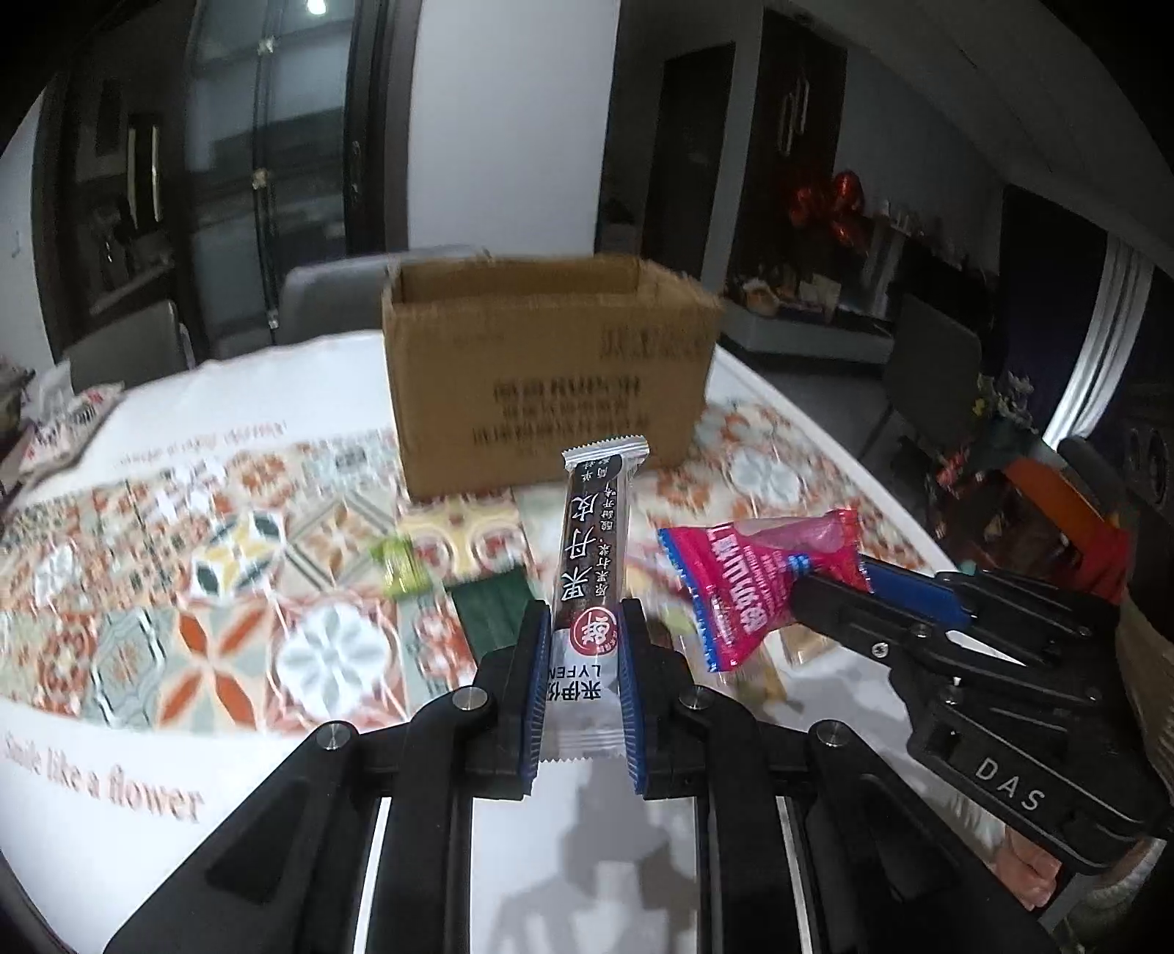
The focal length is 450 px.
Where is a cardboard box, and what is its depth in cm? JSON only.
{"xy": [515, 362], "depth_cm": 27.2}
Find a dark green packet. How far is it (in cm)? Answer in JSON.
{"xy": [491, 604], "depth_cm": 25.4}
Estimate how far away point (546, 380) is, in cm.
28.7
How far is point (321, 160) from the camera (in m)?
0.91
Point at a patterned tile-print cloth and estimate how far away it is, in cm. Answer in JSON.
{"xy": [205, 597], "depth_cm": 23.2}
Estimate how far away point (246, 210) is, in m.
0.91
